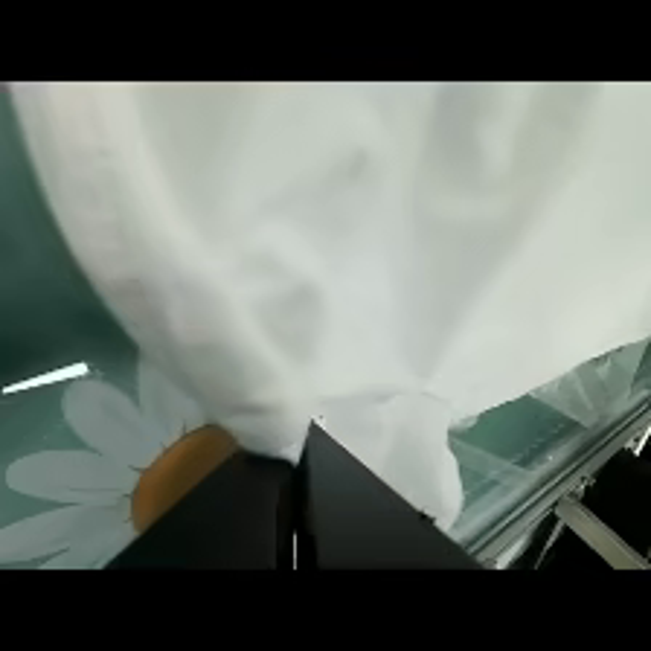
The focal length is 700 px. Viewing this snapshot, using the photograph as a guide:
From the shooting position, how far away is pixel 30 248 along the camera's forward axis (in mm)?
135

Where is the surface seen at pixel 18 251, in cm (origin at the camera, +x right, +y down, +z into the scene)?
(-5.4, -1.6, 13.3)

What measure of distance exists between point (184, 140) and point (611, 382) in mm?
527

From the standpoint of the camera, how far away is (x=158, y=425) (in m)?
0.189

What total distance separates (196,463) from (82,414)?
4.8 cm

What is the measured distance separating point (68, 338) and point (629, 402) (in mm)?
658

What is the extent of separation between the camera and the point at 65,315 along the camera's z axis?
0.485ft

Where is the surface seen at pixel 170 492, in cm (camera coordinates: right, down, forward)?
(-3.9, 4.6, 20.5)

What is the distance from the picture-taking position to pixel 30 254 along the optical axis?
0.444ft

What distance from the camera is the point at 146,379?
0.583 ft

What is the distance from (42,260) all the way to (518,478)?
0.442 meters

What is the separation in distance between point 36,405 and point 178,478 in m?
0.061

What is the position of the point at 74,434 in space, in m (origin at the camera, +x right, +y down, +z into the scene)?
(-0.055, 0.023, 0.167)

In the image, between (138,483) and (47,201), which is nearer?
(47,201)

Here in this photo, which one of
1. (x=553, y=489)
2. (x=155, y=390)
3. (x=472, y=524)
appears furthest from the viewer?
(x=553, y=489)

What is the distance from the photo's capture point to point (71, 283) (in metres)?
0.145

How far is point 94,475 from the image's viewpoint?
0.586 feet

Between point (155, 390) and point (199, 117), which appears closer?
point (199, 117)

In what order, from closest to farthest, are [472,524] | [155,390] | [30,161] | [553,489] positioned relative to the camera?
[30,161] < [155,390] < [472,524] < [553,489]

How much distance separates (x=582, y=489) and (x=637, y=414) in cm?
16.6

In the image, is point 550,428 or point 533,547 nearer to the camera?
point 550,428

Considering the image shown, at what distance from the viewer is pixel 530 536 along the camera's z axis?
2.070 ft

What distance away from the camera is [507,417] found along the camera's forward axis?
16.43 inches
